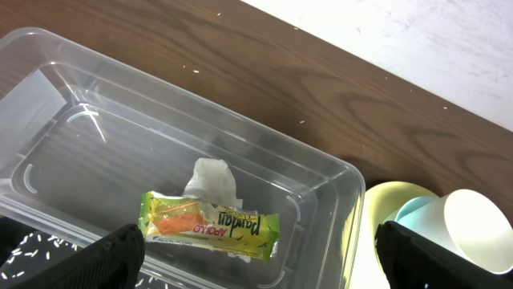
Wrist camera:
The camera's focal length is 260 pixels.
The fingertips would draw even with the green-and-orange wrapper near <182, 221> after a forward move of eleven centimetres.
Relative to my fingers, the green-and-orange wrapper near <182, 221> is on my left.
